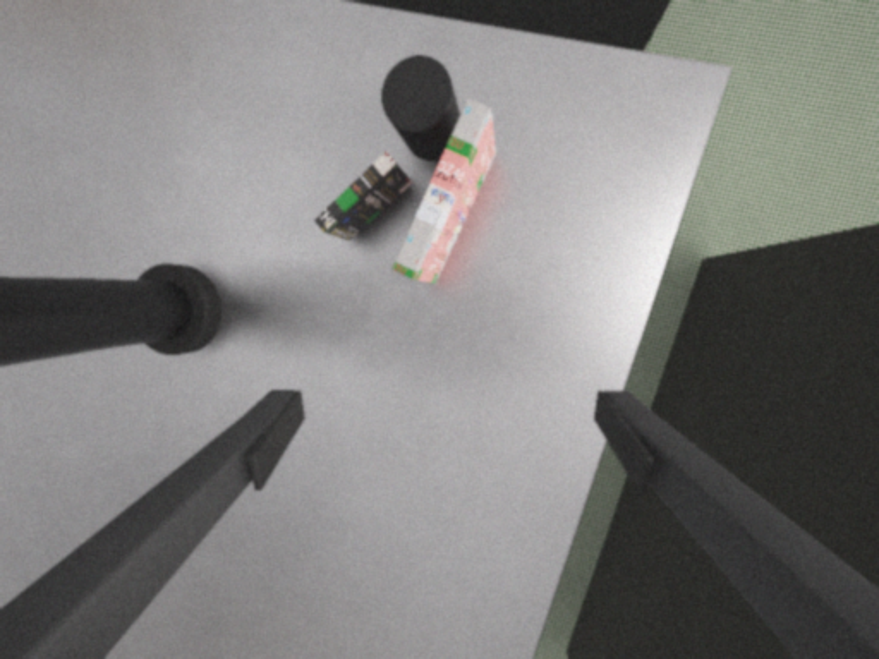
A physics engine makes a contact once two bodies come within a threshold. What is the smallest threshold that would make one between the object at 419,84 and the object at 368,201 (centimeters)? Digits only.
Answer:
1.6
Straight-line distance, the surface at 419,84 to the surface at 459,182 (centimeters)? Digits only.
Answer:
8.1
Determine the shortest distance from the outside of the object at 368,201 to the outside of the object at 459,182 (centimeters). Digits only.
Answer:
4.1
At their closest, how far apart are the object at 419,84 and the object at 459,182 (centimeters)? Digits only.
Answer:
1.7
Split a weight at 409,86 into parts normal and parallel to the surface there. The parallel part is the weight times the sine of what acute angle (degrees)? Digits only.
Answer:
0
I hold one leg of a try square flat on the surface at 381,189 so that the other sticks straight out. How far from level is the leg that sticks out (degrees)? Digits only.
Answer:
1
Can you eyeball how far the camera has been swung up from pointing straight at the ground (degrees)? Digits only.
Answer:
11
